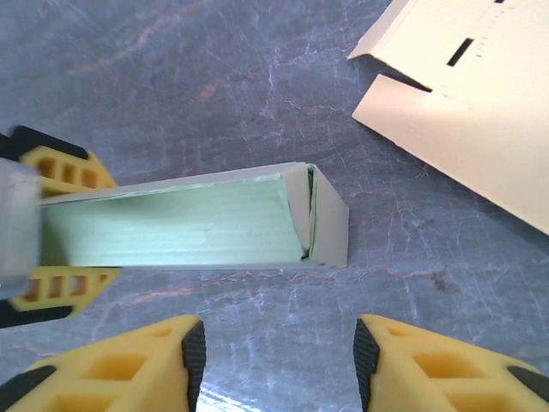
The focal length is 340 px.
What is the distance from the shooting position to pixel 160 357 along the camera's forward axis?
0.066 metres

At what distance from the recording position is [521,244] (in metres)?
0.193

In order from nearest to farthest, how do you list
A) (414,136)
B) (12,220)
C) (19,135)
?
(12,220)
(19,135)
(414,136)

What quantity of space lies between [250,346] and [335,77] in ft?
0.680

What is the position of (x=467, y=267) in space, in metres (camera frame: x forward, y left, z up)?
(0.199, -0.113, -0.038)

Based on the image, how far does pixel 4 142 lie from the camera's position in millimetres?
148

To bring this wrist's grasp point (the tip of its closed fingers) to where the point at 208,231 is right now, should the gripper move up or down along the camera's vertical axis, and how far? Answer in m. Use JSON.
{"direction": "up", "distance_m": 0.024}

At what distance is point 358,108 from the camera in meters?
0.242

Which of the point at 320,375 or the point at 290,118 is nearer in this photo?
the point at 320,375

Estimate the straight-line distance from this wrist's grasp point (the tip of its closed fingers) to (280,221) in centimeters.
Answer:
4.4

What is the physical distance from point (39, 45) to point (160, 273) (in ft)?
1.105

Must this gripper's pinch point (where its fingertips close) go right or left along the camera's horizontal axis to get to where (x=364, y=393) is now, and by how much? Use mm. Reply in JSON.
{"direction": "right", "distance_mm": 22}

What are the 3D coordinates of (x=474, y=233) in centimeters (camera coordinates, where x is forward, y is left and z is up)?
(20.2, -12.0, -1.9)

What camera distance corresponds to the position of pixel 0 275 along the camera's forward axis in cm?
9.7

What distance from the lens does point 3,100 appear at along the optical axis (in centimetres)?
39.7

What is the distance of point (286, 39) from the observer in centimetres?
28.1

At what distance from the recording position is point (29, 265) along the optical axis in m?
0.103

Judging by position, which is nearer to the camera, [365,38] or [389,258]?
[389,258]

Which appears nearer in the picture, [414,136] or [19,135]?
[19,135]

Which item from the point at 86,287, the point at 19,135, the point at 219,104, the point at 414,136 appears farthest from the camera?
the point at 219,104

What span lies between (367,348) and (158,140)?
27.1cm

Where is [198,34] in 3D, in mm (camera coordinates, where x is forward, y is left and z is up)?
(316, 75, 160)

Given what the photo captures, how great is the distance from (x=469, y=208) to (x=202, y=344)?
0.603 feet

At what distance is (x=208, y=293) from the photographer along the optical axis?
0.251m

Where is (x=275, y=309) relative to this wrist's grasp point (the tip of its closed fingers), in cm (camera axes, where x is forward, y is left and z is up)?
(13.8, 0.2, -3.8)

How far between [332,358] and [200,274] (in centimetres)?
11.3

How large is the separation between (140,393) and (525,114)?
0.724 ft
